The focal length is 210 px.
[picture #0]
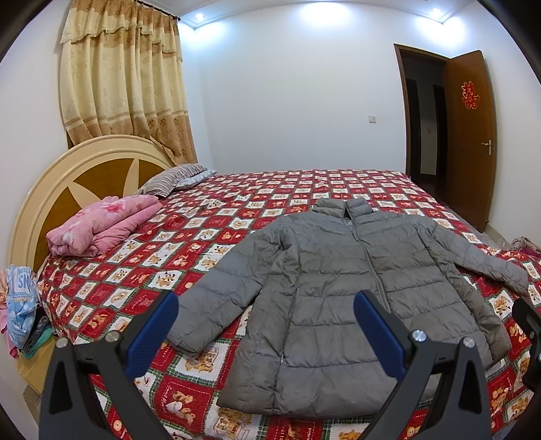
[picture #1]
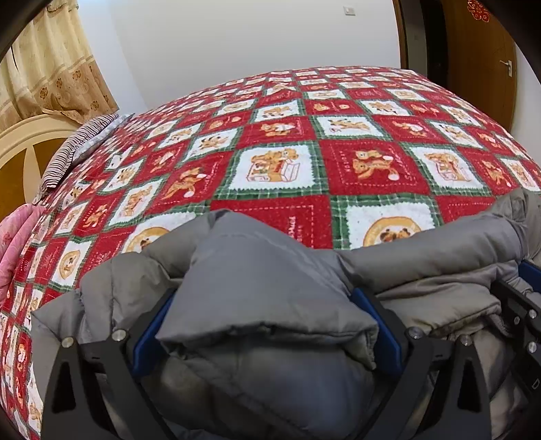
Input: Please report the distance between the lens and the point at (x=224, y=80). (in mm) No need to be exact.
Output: 1497 mm
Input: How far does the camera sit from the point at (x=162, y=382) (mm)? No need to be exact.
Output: 62 mm
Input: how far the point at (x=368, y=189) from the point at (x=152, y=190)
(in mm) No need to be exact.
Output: 246 mm
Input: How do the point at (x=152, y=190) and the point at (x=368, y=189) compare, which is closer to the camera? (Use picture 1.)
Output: the point at (x=368, y=189)
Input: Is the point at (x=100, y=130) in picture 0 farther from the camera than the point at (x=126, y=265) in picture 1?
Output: yes
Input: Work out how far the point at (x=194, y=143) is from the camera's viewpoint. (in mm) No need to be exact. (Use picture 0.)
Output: 2194 mm
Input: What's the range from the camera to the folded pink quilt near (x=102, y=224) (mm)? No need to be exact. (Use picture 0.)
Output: 650 mm
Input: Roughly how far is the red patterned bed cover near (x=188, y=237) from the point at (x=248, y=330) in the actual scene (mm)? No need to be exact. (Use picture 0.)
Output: 513 mm
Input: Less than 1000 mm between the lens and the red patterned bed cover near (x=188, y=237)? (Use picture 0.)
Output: yes
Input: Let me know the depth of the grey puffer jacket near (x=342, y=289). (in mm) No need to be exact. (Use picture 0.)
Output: 350 mm
